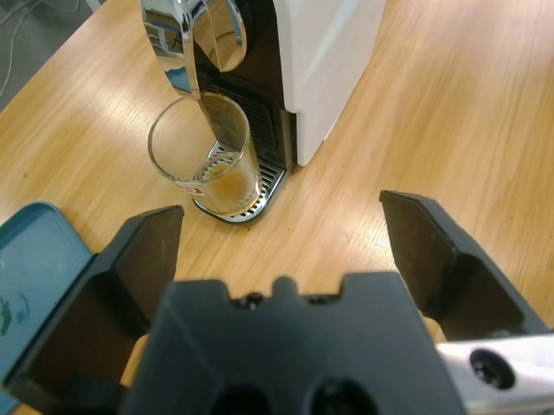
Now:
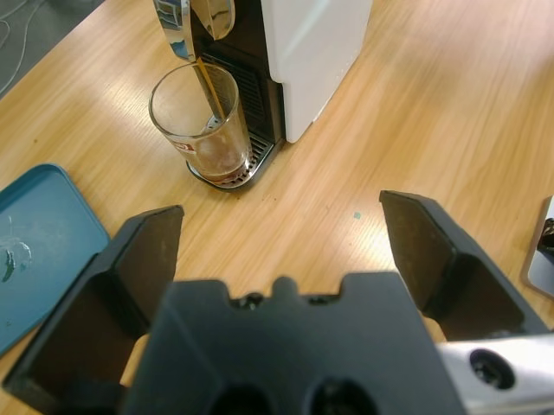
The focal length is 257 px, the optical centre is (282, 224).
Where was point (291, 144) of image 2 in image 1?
[302, 167]
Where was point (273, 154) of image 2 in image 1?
[283, 179]
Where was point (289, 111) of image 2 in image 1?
[302, 137]
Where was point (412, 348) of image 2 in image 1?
on the gripper
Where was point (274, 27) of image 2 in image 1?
[293, 56]
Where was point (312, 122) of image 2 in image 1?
[322, 141]
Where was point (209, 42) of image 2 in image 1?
[215, 74]
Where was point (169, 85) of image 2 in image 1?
[169, 119]
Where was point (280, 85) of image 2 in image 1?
[294, 114]
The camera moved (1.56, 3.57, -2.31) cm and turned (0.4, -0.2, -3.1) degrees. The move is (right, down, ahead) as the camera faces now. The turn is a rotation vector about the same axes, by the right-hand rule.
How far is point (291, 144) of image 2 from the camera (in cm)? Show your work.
In image 1: (302, 167)
Lens distortion: small
Without the rotation = (302, 167) rotated by (-0.4, 0.2, 3.1) degrees = (306, 170)
Parallax in y = 170 - 144 = 26 px
Pixels from centre = 170 - 224 = -54 px
Depth = (focal length * move down - pixels from centre * move ahead) / parallax = (257 * 3.57 - (-54) * (-2.31)) / 26 = (917.49 - 124.74) / 26 = 792.75 / 26 = 30.5 cm
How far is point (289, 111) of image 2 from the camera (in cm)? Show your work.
In image 1: (302, 137)
Lens distortion: small
Without the rotation = (302, 137) rotated by (-0.4, 0.2, 3.1) degrees = (307, 140)
Parallax in y = 140 - 111 = 29 px
Pixels from centre = 140 - 224 = -84 px
Depth = (focal length * move down - pixels from centre * move ahead) / parallax = (257 * 3.57 - (-84) * (-2.31)) / 29 = (917.49 - 194.04) / 29 = 723.45 / 29 = 24.9 cm
